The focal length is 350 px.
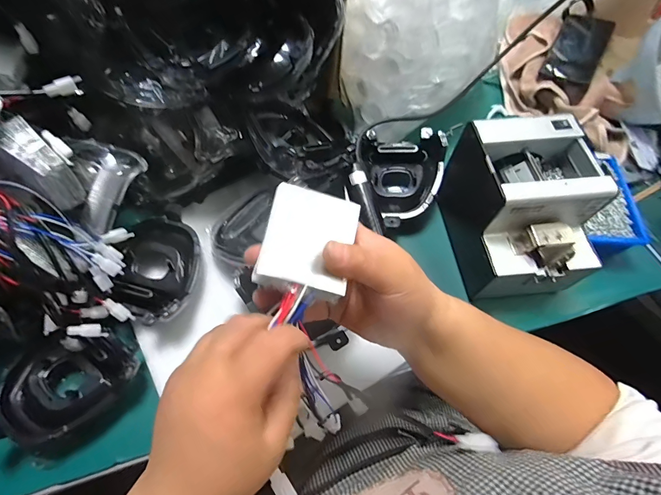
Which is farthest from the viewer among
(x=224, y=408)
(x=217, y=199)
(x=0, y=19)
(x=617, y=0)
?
(x=617, y=0)

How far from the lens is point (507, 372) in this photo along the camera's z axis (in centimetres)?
28.5

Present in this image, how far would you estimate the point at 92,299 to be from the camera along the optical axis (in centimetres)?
39.5

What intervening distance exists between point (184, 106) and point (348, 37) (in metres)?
0.266

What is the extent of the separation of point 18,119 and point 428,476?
491 mm

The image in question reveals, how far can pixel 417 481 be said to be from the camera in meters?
0.295

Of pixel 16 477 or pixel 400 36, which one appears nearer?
pixel 16 477

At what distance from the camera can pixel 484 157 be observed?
1.348 ft

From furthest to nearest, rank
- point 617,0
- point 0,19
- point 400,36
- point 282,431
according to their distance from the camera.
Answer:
point 617,0
point 400,36
point 0,19
point 282,431

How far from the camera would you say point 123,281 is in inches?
15.95

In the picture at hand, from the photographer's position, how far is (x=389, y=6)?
46.1 centimetres

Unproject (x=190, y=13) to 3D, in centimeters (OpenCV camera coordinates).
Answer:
(-17.6, -29.3, 42.9)

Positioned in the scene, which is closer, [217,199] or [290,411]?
[290,411]

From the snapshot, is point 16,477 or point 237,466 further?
point 16,477

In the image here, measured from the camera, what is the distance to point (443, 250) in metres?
0.510

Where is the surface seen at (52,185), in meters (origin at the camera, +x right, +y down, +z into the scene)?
(-0.273, -0.061, 0.329)

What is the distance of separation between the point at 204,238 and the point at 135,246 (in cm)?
9.5

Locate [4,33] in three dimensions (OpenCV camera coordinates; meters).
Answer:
(-0.343, -0.225, 0.347)

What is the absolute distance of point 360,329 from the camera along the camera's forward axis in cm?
28.7

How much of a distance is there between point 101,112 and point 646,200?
814 mm

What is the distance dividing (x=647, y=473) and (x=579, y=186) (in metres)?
0.269

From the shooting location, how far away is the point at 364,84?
541 mm

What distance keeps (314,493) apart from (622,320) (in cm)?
55.4
